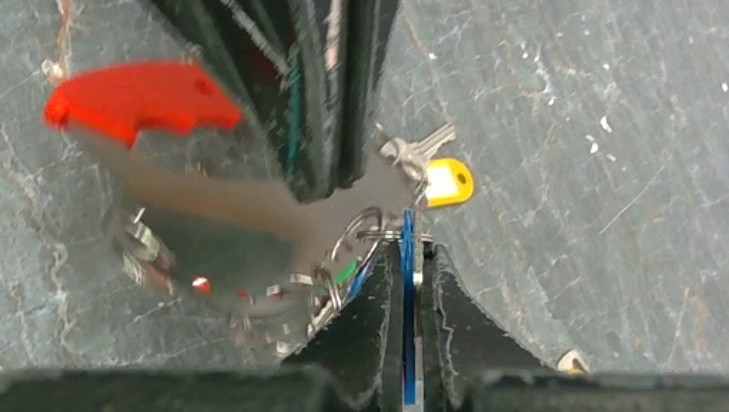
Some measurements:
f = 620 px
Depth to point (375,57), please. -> roughly 14.6cm
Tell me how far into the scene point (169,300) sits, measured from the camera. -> roughly 20.9cm
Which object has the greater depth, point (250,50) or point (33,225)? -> point (33,225)
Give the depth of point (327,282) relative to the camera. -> roughly 23.0cm
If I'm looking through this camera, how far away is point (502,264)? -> roughly 29.7cm
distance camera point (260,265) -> roughly 22.0cm
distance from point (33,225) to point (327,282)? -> roughly 9.5cm
